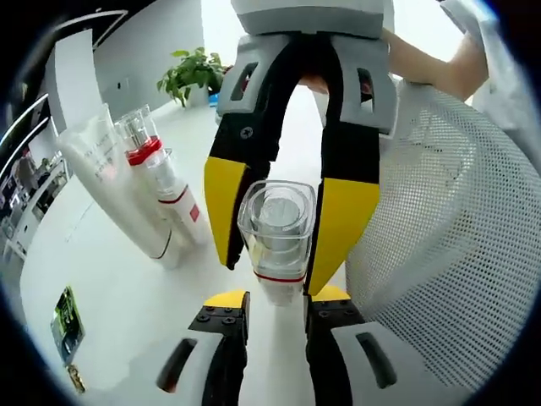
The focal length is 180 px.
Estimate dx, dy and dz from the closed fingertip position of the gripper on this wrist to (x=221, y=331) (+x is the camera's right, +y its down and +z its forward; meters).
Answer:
(-0.022, 0.007, -0.061)

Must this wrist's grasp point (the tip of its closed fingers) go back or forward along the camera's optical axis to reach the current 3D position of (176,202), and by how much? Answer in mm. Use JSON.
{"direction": "forward", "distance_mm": 21}

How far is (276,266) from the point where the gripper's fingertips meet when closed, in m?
0.059

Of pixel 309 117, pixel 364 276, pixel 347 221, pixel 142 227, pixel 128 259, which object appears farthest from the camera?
pixel 309 117

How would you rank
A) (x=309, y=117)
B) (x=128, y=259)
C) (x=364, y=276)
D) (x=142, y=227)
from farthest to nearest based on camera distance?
(x=309, y=117) → (x=128, y=259) → (x=364, y=276) → (x=142, y=227)

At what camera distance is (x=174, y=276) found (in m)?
0.175

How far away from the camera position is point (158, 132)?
1.806 feet

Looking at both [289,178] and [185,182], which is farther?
[289,178]

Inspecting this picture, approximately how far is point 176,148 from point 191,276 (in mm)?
368

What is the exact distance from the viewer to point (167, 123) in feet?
2.003

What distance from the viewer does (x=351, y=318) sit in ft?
0.206

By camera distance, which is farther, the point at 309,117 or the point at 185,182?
the point at 309,117

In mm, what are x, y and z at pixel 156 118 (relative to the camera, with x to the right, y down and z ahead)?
(-643, -461, 745)

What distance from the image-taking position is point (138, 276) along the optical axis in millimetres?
170

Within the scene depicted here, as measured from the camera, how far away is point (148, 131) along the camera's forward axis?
13.1 centimetres

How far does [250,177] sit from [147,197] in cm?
12.7

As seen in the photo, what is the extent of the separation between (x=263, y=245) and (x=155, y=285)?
190 mm

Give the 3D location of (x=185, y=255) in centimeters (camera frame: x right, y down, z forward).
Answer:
(-11.0, 6.5, 19.5)

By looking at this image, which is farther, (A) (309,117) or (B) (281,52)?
(A) (309,117)

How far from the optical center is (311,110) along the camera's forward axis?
1.818 ft

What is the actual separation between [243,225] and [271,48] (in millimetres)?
92

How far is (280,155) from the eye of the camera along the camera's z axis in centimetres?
34.0

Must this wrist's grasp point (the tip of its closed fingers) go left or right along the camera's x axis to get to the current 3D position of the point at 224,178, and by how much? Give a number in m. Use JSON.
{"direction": "left", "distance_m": 0.018}

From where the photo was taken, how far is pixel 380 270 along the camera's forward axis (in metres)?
0.147

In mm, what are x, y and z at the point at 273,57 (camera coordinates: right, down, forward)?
(-1, -74, 69)

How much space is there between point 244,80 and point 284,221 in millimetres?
73

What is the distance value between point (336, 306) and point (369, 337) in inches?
1.18
